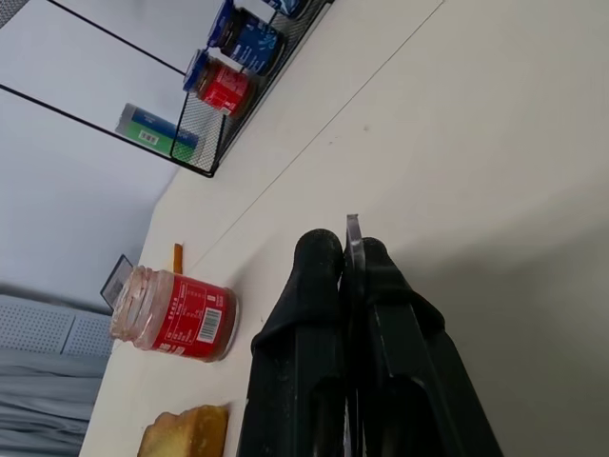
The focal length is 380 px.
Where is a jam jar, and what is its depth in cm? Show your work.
Location: (169, 313)
Opposite edges: (165, 351), (186, 277)
Span in pixels = √((186 − 165)² + (351 − 277)²) = 77 px
True span ≈ 5.4 cm
Depth = focal length × true span ÷ span in pixels = 380 × 5.4 ÷ 77 = 26.6 cm
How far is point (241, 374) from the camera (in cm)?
25.0
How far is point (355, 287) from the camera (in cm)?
7.2
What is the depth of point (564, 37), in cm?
13.1
